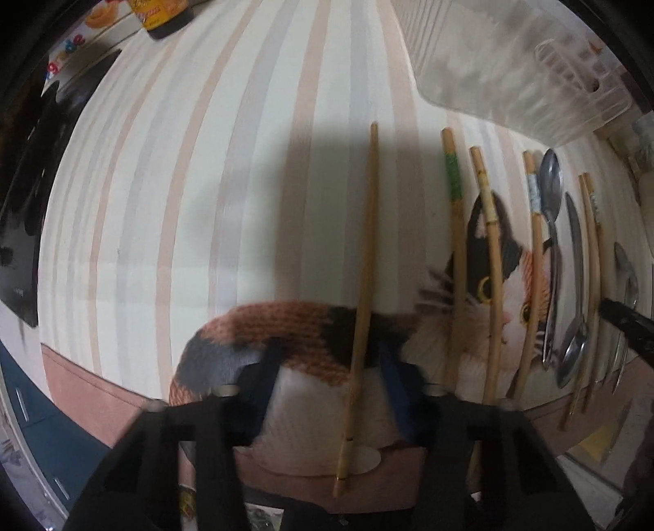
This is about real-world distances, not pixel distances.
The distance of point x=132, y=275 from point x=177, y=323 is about 0.050 m.
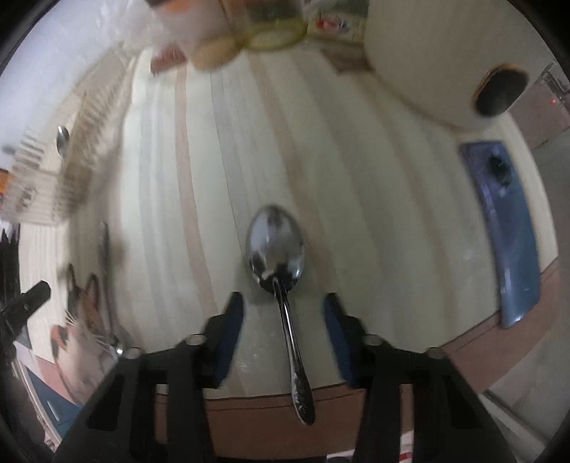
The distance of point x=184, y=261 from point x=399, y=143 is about 0.182 m.
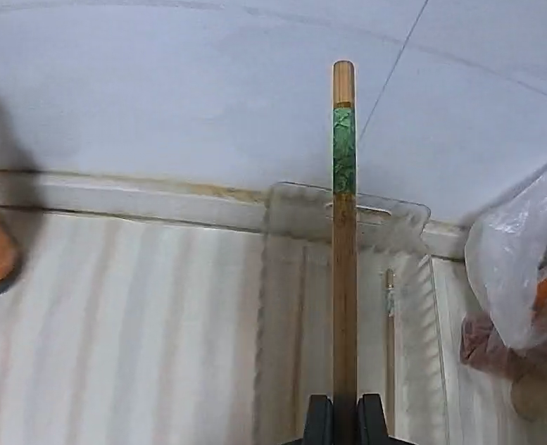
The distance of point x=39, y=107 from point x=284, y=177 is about 0.233 m.
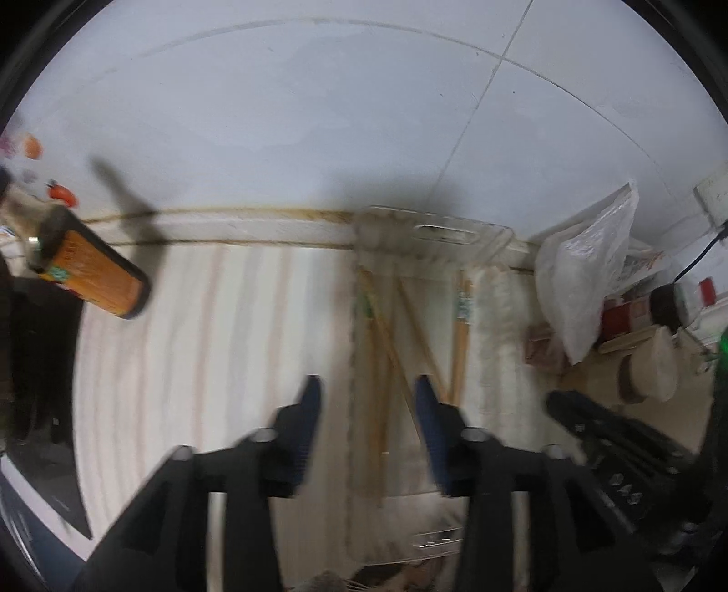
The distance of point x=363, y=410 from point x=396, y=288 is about 0.131 m.
